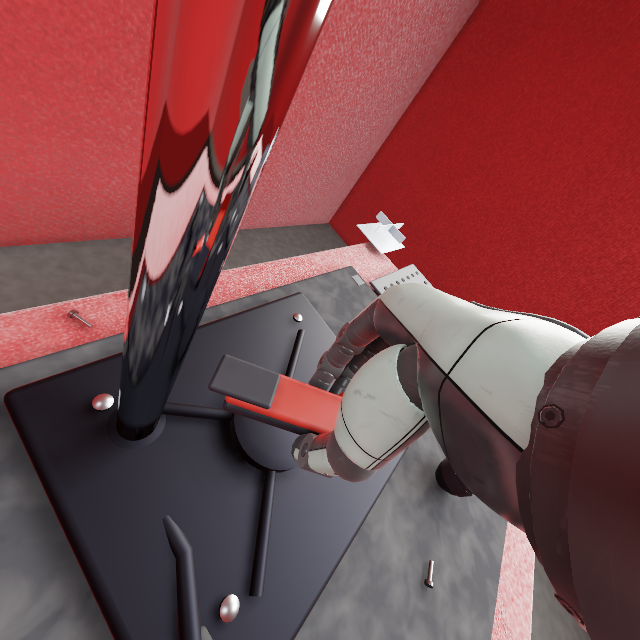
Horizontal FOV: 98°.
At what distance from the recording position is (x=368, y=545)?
0.416 meters

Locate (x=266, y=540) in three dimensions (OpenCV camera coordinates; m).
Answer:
(-0.063, 0.262, 0.326)

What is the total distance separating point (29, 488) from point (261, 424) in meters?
0.237

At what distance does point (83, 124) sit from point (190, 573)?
4.116 feet

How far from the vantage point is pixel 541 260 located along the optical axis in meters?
1.682

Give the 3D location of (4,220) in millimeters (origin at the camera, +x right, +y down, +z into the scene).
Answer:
(-1113, -351, 969)

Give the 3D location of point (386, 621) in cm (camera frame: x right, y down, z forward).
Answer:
(9.0, 40.9, 37.3)

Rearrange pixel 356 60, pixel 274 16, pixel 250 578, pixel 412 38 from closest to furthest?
pixel 274 16, pixel 250 578, pixel 356 60, pixel 412 38

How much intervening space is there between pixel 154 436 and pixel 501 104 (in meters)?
2.242

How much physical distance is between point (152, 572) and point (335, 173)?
216.6cm

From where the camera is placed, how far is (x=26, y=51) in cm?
70.4

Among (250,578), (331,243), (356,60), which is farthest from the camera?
(331,243)

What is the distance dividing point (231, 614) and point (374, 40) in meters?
1.949

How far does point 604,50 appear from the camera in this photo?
1.306 meters

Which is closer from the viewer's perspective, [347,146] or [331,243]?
[347,146]

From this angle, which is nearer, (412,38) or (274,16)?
(274,16)

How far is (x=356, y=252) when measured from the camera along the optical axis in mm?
976

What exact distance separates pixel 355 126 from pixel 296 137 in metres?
0.464

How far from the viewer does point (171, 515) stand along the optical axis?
302 millimetres

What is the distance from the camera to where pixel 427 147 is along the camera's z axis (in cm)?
187.2

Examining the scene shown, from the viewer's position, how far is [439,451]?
1.992 ft

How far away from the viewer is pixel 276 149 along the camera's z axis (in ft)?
4.810

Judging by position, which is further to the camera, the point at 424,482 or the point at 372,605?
the point at 424,482
